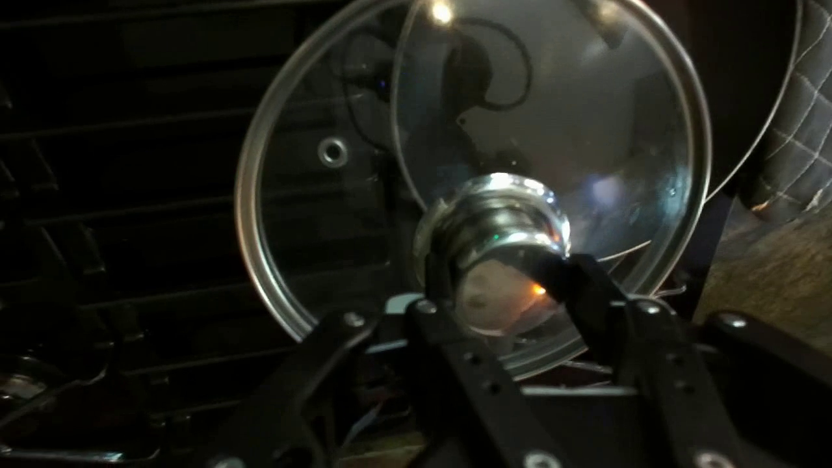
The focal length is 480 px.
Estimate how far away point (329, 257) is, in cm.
21.0
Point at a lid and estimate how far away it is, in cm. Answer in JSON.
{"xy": [434, 93], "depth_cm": 18.3}
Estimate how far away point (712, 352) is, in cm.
11.4
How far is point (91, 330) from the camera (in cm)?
34.7
